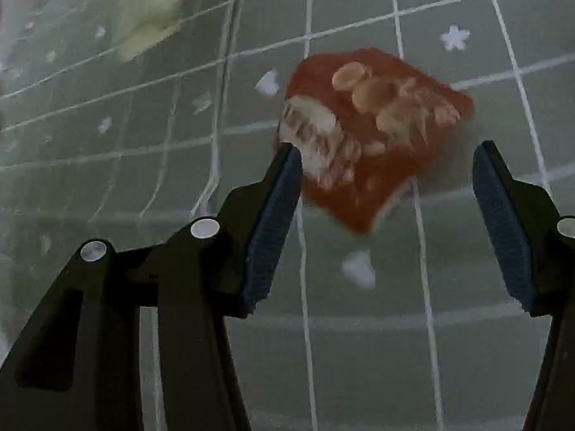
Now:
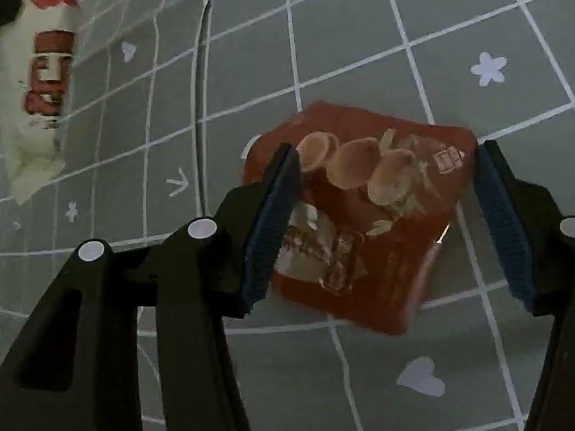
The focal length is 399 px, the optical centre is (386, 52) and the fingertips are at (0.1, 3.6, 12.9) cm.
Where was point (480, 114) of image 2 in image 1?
[440, 70]
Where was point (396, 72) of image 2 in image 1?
[384, 33]
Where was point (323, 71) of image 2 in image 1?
[330, 27]
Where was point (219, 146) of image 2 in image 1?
[240, 77]
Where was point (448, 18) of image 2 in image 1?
out of view
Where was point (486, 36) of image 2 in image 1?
[458, 13]
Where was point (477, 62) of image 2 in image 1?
[447, 32]
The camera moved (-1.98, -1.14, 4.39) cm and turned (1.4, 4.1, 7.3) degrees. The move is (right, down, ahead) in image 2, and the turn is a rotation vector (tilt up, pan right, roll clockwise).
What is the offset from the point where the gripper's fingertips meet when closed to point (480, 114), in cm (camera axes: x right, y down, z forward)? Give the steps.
Same point in image 1: (440, 70)
Lens distortion: small
Without the rotation = (440, 70) rotated by (-1.4, -4.1, -7.3) degrees = (414, 74)
Parallax in x = 414 − 480 = -66 px
Pixels from centre = 414 − 386 = 28 px
Depth = (focal length × move right − pixels from centre × move ahead) / parallax = (399 × (-1.98) − 28 × 4.39) / (-66) = (-790.02 − 122.92) / (-66) = -912.94 / (-66) = 13.8 cm
Right of the camera = (x − centre x) × depth / focal length = (480 − 386) × 13.8 / 399 = 3.3 cm
Down from the camera = (y − centre y) × depth / focal length = (114 − 52) × 13.8 / 399 = 2.1 cm
From the fingertips = (right, down, depth) − fingertips = (3.3, 2.1, 13.8) − (0.1, 3.6, 12.9) = (3.2, -1.5, 0.9) cm
Between the fingers? maybe
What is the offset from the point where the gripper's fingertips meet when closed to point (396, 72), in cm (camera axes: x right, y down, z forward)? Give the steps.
Same point in image 1: (384, 33)
Lens distortion: small
Without the rotation = (384, 33) rotated by (-1.4, -4.1, -7.3) degrees = (354, 45)
Parallax in x = 354 − 396 = -42 px
Pixels from centre = 354 − 386 = -32 px
Depth = (focal length × move right − pixels from centre × move ahead) / parallax = (399 × (-1.98) − (-32) × 4.39) / (-42) = (-790.02 − (-140.48)) / (-42) = -649.54 / (-42) = 15.5 cm
Right of the camera = (x − centre x) × depth / focal length = (396 − 386) × 15.5 / 399 = 0.4 cm
Down from the camera = (y − centre y) × depth / focal length = (72 − 52) × 15.5 / 399 = 0.8 cm
From the fingertips = (right, down, depth) − fingertips = (0.4, 0.8, 15.5) − (0.1, 3.6, 12.9) = (0.3, -2.8, 2.6) cm
Between the fingers? no
